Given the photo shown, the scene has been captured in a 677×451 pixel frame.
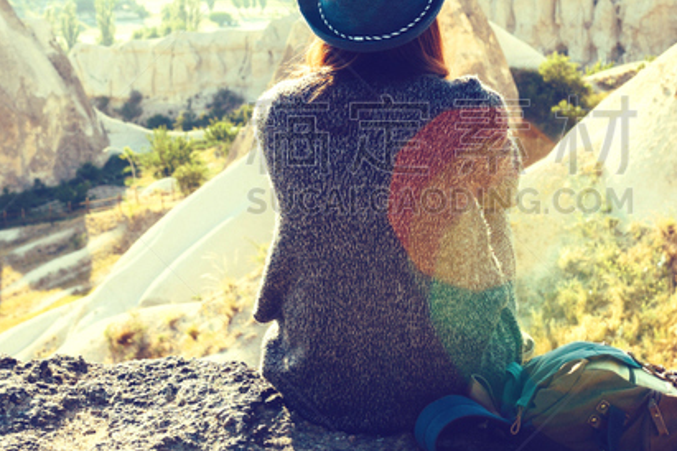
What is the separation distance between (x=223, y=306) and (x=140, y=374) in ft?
16.3

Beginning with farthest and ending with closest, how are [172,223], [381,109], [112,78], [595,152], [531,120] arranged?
[112,78] > [531,120] > [172,223] > [595,152] > [381,109]

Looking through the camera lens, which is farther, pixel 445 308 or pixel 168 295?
pixel 168 295

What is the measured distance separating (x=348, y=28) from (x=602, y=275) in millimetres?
5765

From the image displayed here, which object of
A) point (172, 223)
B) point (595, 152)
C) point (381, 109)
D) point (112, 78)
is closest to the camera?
point (381, 109)

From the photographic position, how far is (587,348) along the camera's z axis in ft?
7.91

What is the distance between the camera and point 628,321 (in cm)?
690

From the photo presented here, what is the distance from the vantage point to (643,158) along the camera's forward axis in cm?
874

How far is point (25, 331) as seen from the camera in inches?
566

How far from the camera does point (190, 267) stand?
1110 cm

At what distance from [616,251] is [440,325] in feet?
19.2

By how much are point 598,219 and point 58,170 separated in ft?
65.5

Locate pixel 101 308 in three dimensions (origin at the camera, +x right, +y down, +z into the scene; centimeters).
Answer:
(-303, 105, 1209)

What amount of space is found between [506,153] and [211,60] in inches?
1467

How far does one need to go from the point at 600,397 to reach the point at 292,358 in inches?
34.1

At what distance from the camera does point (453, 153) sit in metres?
2.33

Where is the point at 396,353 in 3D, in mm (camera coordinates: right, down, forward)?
(159, 343, 2446)

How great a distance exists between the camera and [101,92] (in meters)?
39.9

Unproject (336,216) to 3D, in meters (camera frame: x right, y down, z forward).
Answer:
(0.00, -0.03, 2.42)

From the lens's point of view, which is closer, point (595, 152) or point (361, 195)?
point (361, 195)

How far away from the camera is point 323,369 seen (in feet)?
8.30

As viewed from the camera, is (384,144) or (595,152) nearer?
(384,144)

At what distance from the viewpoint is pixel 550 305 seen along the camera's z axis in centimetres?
761
